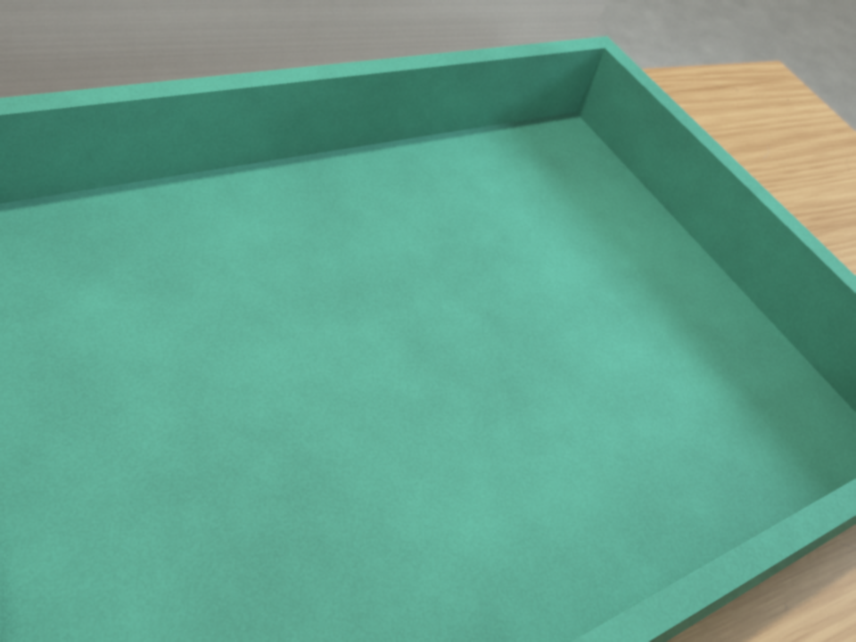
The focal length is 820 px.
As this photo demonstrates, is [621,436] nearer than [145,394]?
No

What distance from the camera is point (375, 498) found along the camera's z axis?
0.192 m

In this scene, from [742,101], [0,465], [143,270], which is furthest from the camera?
[742,101]

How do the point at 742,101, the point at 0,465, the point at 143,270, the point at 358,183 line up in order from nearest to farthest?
1. the point at 0,465
2. the point at 143,270
3. the point at 358,183
4. the point at 742,101

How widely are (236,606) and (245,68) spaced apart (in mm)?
341

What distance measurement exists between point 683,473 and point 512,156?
129 mm

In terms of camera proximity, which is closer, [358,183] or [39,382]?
[39,382]

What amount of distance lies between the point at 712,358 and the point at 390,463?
11.1 cm

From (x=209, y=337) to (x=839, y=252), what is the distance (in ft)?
0.768

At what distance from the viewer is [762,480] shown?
0.224m

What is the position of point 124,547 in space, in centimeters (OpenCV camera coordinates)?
(-6.3, 4.7, 17.0)

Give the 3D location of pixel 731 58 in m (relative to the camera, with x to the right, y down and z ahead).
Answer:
(0.774, -0.669, 2.093)

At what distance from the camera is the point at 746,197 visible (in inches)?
10.40

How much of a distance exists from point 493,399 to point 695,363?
6.9cm

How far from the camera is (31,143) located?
21.2 centimetres

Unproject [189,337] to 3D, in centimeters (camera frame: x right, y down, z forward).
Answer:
(-6.0, 0.4, 20.8)

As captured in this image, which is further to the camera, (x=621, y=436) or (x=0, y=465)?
(x=621, y=436)

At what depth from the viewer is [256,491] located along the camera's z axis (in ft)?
0.608

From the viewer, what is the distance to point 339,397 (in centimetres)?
20.7

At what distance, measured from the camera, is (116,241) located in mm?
222

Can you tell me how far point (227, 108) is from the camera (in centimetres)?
23.5

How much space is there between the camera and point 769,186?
12.84 inches

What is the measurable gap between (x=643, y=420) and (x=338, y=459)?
8.7 cm
